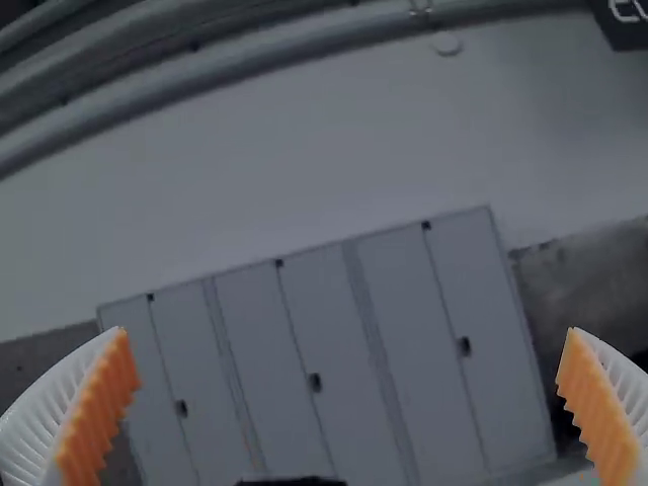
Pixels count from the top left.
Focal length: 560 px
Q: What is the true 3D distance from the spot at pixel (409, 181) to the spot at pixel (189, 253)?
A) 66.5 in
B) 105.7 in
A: A
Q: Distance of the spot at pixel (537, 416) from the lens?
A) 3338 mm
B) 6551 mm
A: A
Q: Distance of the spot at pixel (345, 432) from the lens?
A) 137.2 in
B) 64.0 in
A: A
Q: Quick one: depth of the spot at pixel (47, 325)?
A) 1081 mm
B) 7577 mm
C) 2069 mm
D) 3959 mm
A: D
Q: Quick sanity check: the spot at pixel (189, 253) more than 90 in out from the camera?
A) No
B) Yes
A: B
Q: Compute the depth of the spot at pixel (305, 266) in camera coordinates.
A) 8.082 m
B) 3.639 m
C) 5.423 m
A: B
